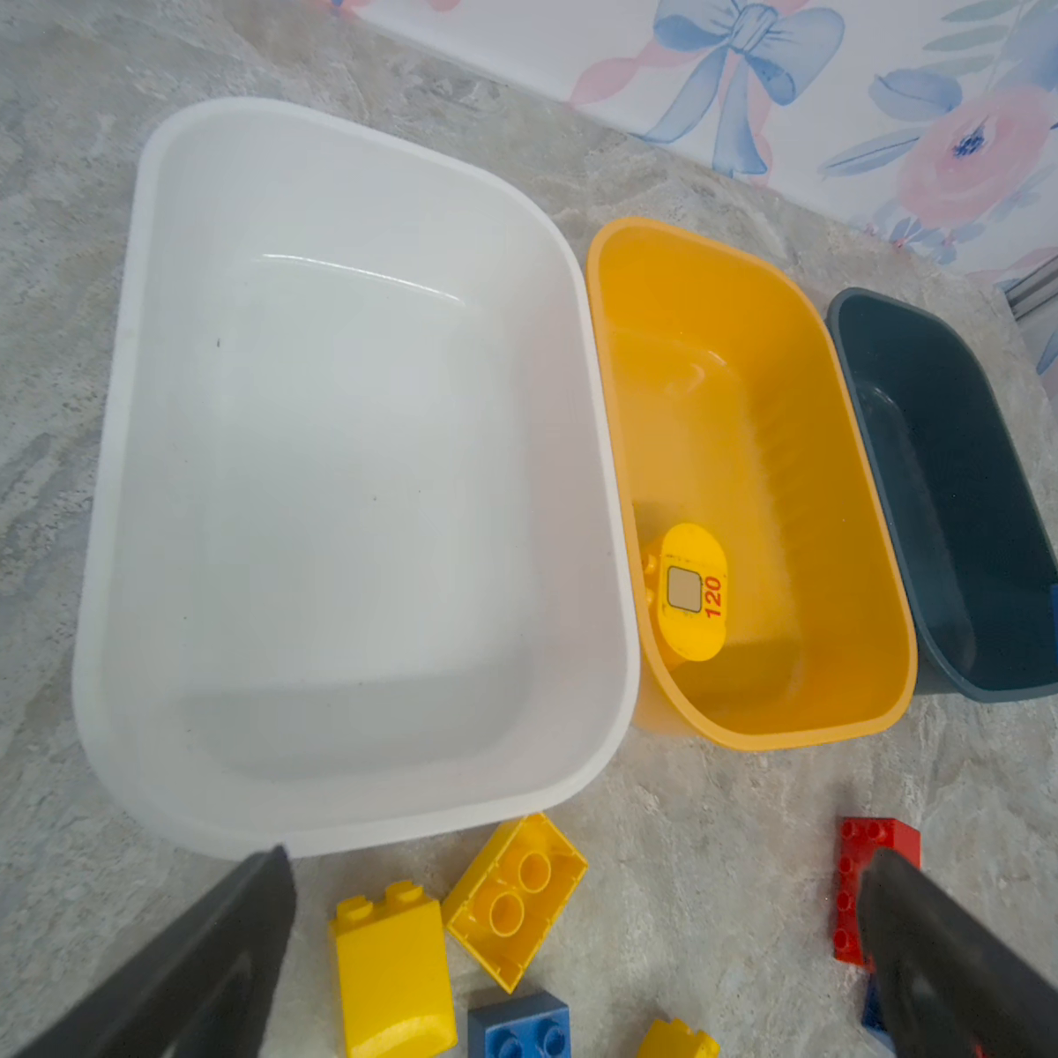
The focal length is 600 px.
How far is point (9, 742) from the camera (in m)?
0.182
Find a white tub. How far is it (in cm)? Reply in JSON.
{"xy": [361, 666], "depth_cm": 23.2}
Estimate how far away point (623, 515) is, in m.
0.233
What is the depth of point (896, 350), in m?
0.433
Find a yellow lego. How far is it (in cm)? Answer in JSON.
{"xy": [391, 945], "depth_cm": 18.4}
